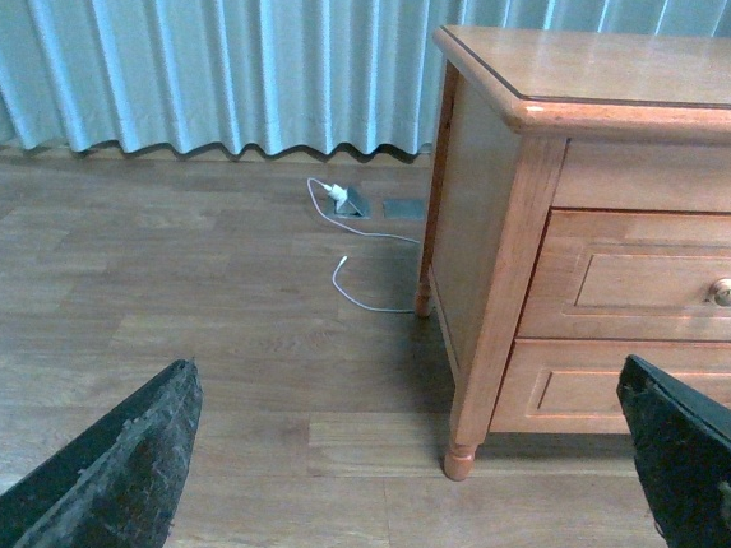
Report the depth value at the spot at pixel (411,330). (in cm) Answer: 95.5 centimetres
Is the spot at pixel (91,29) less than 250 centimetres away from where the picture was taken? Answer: yes
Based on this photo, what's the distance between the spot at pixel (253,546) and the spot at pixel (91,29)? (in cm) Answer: 141.1 centimetres
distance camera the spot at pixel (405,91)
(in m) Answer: 1.533 metres
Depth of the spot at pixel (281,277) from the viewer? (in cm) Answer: 108.1 centimetres
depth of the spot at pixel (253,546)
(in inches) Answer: 23.6 inches
